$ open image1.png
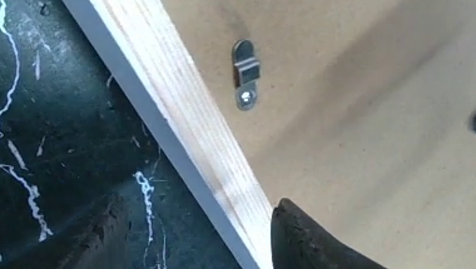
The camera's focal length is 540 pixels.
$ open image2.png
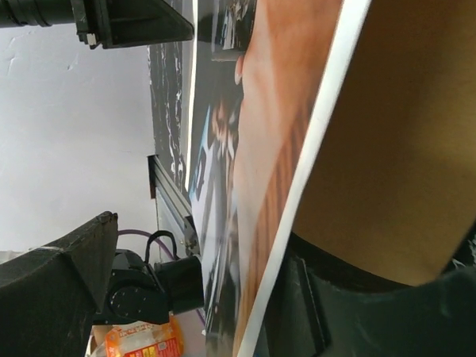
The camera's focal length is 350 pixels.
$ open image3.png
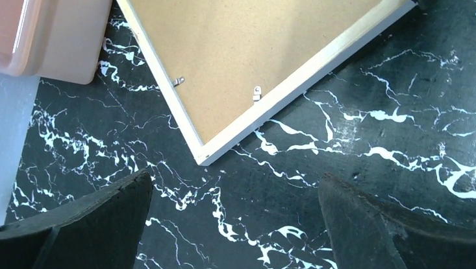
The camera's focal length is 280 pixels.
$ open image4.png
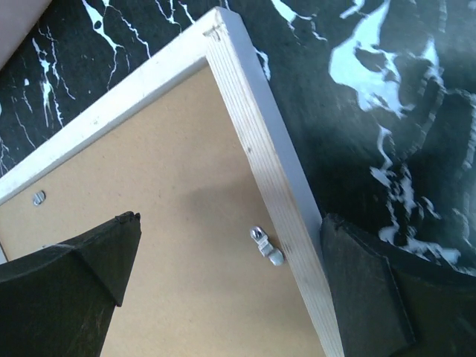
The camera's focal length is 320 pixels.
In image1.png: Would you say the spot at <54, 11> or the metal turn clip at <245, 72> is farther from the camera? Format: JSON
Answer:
{"result": "metal turn clip at <245, 72>"}
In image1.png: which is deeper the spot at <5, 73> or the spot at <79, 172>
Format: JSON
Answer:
{"result": "spot at <79, 172>"}
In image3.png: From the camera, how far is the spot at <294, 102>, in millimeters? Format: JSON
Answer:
{"result_mm": 293}
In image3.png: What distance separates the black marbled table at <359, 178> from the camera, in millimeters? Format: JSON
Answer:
{"result_mm": 254}
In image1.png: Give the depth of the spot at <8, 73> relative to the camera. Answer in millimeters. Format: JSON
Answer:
{"result_mm": 130}
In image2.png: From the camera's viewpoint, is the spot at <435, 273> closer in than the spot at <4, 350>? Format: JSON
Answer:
{"result": false}
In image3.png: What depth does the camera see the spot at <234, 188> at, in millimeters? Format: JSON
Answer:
{"result_mm": 317}
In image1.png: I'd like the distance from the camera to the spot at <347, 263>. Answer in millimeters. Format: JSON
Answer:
{"result_mm": 96}
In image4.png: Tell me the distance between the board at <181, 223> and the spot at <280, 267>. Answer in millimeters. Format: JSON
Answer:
{"result_mm": 65}
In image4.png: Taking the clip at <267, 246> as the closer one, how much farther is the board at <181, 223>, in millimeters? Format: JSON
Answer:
{"result_mm": 31}
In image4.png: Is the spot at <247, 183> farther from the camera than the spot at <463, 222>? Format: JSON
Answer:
{"result": true}
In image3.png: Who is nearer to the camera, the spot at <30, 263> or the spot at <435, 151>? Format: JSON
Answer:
{"result": "spot at <30, 263>"}
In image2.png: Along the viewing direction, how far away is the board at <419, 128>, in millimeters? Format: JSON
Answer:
{"result_mm": 143}
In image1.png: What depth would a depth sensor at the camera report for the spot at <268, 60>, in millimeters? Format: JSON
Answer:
{"result_mm": 170}
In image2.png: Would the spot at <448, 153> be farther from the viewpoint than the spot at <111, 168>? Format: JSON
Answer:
{"result": false}
